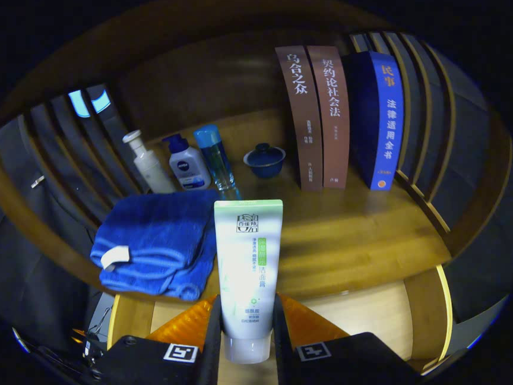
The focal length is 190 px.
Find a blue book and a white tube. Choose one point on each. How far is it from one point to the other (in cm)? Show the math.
Blue book: at (385, 116), depth ~ 16.9 cm
White tube: at (247, 218), depth ~ 10.7 cm
Difference across the image ~ 23.3 cm
Depth difference = 16.9 - 10.7 = 6.2 cm
Total distance = sqrt(difference across the image**2 + depth difference**2) = sqrt(23.3**2 + 6.2**2) = 24.1 cm
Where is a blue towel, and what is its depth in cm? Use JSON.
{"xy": [158, 223], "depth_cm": 24.1}
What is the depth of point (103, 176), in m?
0.283
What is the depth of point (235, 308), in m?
0.116
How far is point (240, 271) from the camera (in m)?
0.114
